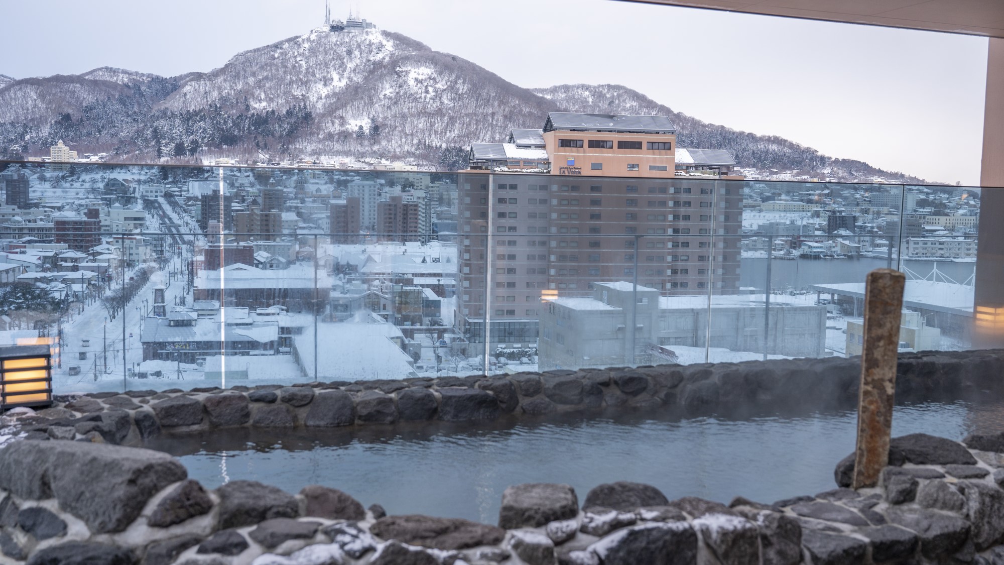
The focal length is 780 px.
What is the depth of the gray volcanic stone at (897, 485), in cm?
286.1
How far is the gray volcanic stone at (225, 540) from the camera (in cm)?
214.1
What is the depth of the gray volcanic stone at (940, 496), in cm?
279.7
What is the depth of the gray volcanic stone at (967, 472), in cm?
297.9
